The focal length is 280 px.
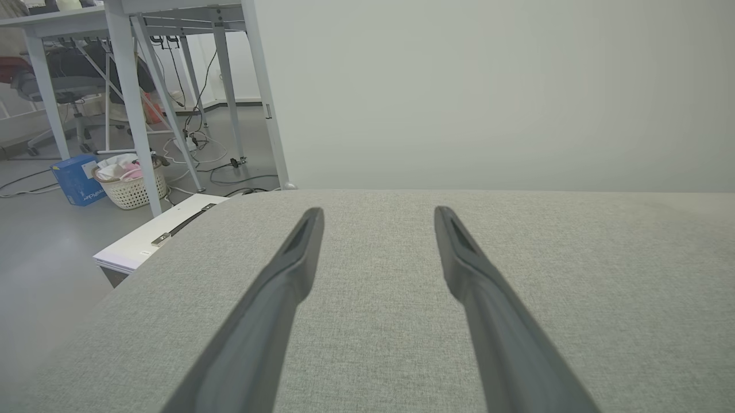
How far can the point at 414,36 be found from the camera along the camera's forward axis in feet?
1.815

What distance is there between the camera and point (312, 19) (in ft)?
1.861

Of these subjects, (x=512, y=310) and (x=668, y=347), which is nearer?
(x=512, y=310)

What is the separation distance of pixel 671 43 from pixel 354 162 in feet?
2.206

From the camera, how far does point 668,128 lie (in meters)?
0.558

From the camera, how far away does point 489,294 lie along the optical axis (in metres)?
0.070

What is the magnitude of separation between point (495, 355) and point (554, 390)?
1.2 centimetres

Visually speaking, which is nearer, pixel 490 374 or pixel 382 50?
pixel 490 374

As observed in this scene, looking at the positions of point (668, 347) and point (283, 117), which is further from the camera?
point (283, 117)

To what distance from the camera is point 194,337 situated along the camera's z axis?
0.808ft

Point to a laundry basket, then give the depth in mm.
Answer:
[130, 183], 1166 mm

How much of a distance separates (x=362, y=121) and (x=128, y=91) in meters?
0.780

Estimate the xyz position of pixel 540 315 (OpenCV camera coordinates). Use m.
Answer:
(0.150, 0.104, 0.241)

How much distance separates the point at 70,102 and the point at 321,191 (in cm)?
271.6

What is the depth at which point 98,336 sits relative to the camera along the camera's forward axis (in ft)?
0.834

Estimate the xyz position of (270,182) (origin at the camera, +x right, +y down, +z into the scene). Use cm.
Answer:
(-48.5, -6.9, 138.9)

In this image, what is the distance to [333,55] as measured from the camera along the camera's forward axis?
59.6 cm

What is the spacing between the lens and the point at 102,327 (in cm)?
26.5
